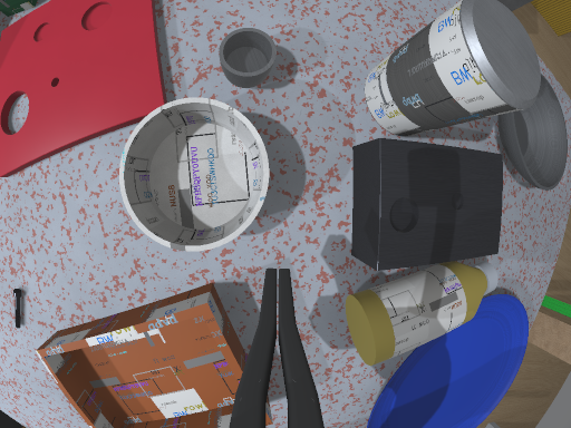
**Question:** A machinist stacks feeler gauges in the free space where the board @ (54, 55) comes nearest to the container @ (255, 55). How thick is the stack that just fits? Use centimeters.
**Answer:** around 4 cm

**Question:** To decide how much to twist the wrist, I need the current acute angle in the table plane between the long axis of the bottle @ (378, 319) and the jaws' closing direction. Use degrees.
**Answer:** around 13°

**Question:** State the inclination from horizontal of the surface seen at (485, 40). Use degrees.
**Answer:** around 1°

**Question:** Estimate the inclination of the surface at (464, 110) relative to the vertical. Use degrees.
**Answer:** around 0°

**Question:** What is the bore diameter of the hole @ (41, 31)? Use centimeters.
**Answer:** around 2 cm

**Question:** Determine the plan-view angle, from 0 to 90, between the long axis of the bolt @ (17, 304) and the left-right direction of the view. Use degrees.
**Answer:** around 70°

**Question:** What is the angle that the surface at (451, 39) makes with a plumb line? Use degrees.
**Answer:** around 0°

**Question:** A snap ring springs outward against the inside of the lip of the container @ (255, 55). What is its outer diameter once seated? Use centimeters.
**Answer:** around 3 cm

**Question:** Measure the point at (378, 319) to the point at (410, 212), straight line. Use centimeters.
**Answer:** around 8 cm

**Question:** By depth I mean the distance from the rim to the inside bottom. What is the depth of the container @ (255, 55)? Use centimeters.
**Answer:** around 2 cm

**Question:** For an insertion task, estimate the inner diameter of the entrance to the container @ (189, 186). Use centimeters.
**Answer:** around 8 cm

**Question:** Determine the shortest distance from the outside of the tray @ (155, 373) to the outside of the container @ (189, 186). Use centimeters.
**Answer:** around 3 cm

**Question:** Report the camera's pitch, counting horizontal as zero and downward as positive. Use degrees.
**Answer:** around 79°

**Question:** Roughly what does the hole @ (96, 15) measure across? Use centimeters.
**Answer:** around 3 cm

